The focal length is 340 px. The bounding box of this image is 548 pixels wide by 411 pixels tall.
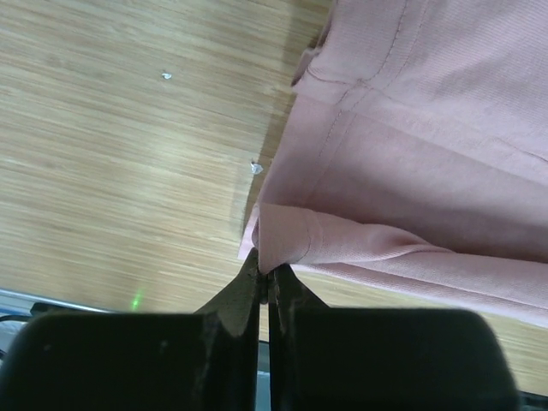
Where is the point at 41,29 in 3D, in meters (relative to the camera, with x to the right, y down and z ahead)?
(-0.088, -0.067, 0.125)

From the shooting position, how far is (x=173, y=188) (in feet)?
0.622

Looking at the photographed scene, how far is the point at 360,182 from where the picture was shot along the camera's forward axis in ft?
0.565

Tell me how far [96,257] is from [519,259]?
0.982 feet

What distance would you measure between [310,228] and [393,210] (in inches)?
2.03

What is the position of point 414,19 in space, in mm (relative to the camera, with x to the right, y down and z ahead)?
(46, -62, 110)

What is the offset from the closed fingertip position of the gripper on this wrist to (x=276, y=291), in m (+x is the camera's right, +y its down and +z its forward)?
(0.004, 0.005, -0.058)

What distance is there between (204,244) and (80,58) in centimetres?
13.5

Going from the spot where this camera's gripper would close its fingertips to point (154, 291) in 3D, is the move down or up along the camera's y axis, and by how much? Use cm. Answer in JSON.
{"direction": "down", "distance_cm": 5.9}

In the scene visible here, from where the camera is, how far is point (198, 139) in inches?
6.27

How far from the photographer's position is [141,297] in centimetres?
32.1

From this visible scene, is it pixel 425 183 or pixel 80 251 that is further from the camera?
pixel 80 251

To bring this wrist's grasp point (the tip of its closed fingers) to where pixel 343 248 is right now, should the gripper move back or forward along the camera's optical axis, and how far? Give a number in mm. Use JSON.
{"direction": "forward", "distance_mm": 26}

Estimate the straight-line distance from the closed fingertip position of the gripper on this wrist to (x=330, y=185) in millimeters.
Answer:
50

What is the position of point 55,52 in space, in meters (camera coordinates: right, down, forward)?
(-0.087, -0.061, 0.132)

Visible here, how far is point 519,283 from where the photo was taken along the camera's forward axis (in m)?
0.206

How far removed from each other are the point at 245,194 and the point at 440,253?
0.119 meters

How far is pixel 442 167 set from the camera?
0.161 meters

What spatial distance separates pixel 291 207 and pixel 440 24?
0.098 metres

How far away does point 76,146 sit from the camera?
0.562 ft

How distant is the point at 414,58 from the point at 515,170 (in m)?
0.083

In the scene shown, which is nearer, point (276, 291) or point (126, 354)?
point (126, 354)

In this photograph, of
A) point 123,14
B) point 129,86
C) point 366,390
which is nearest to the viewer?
point 366,390

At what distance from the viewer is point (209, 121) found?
15.0 centimetres

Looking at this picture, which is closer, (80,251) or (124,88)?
(124,88)

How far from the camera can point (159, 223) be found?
218 mm

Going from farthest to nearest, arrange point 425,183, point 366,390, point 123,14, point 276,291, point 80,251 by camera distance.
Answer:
point 80,251 > point 425,183 > point 123,14 > point 276,291 > point 366,390
